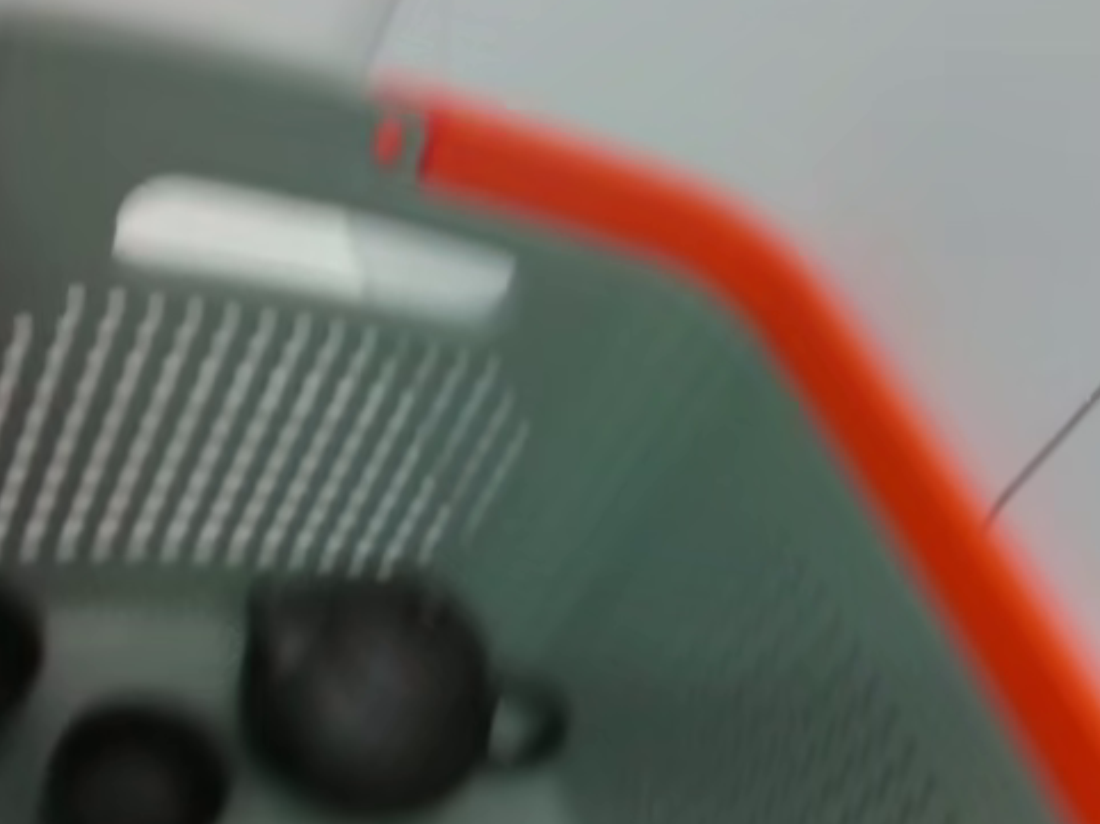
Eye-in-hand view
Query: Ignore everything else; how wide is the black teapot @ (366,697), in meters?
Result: 0.070 m.
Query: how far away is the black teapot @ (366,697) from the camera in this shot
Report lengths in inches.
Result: 16.2 in.
